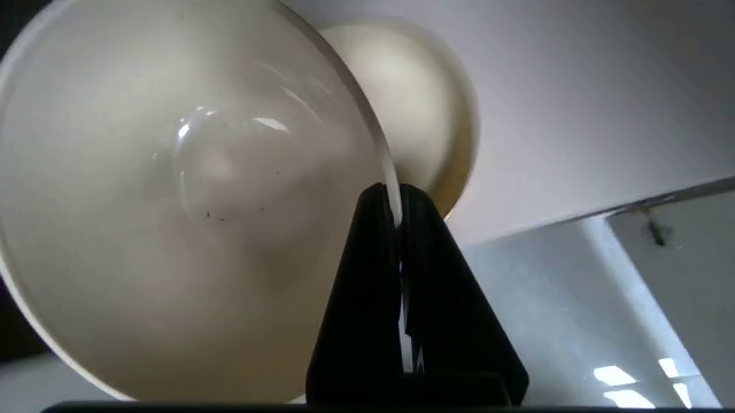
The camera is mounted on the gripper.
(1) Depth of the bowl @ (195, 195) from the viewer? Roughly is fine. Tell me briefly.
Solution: Depth: 18 centimeters.
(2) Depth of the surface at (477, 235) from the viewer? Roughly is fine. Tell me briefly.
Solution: Depth: 22 centimeters.
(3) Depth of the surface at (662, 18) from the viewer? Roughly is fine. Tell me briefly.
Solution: Depth: 20 centimeters.
